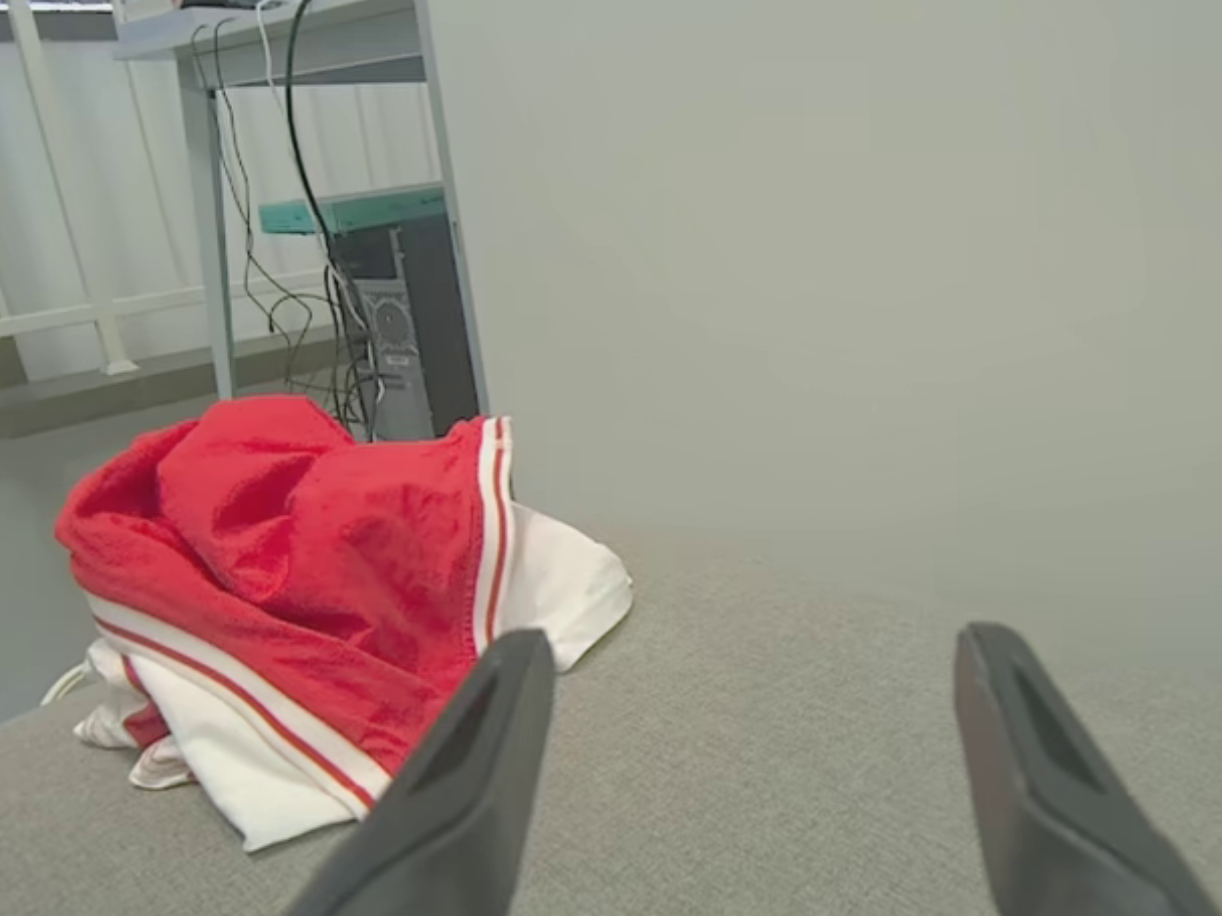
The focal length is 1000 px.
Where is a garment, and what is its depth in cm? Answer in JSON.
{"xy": [300, 590], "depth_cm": 37.0}
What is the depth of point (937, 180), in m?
0.724
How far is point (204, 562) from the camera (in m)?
0.383
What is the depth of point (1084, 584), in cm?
74.0
